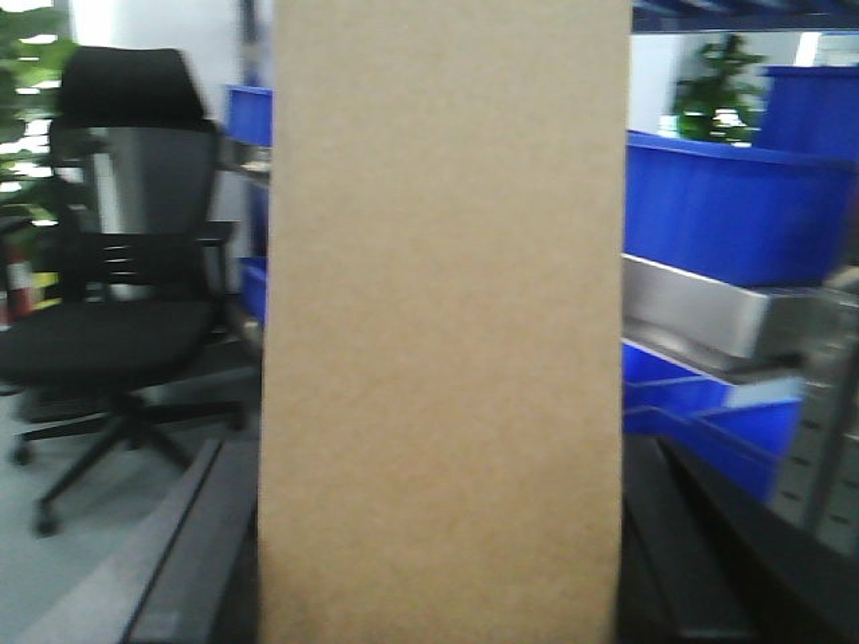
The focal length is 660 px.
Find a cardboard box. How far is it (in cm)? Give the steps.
Location: (443, 269)
Endpoints: (269, 318), (620, 325)
Size in pixels = sqrt((620 - 269)**2 + (325 - 318)**2) = 351 px
Physical size ~ 4.5 cm
Depth = focal length * physical size / size in pixels = 660 * 4.5 / 351 = 8.5 cm
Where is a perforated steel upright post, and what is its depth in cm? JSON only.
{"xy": [819, 471], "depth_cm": 73.3}
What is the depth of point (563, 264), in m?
0.085
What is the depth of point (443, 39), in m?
0.083
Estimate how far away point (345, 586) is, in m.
0.085
